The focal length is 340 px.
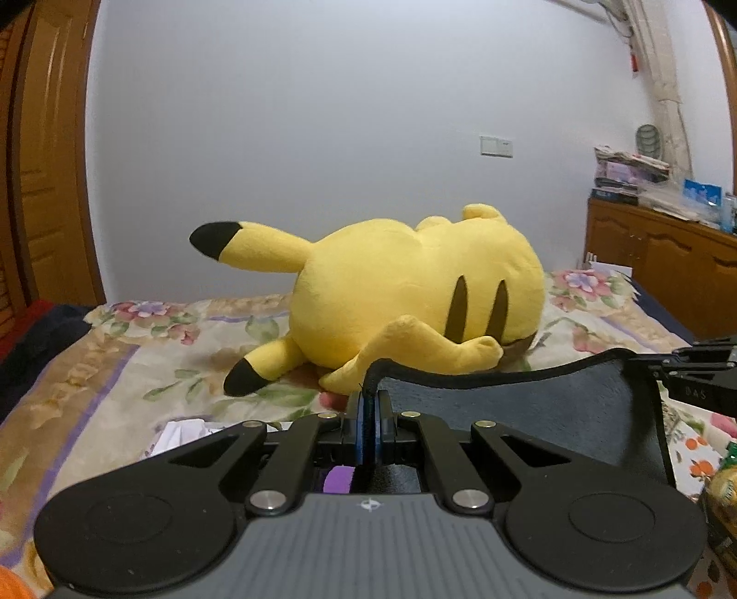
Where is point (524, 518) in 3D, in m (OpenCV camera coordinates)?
(0.028, 0.037, 0.051)

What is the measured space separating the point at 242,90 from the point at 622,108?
2024 millimetres

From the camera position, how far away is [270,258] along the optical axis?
424mm

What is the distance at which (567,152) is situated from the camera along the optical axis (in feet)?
4.597

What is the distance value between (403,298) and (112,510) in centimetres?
39.4

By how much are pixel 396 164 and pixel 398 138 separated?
0.115 m

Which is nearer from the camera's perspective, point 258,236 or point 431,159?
point 258,236

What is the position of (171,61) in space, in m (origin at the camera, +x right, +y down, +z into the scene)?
(-0.902, -1.158, 1.006)

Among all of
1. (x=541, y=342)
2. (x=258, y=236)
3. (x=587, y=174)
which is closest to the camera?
(x=258, y=236)

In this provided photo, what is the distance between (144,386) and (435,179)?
53.70 inches

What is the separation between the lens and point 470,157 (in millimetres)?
1385

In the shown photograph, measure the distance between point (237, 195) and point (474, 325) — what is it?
1.250m

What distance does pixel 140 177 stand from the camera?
3.953 ft

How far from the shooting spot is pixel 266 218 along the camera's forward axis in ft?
4.539

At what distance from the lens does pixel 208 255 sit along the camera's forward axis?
1.356ft

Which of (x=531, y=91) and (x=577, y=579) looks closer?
(x=577, y=579)

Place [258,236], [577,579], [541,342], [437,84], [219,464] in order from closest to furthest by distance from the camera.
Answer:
[577,579] < [219,464] < [258,236] < [541,342] < [437,84]

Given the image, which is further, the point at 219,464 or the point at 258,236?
the point at 258,236

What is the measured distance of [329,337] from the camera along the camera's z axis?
422 millimetres

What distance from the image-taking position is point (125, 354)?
493 mm

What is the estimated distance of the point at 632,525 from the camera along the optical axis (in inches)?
1.61

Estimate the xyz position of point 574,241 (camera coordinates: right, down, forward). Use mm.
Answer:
(1100, -421, 1595)

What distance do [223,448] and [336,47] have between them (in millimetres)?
1587
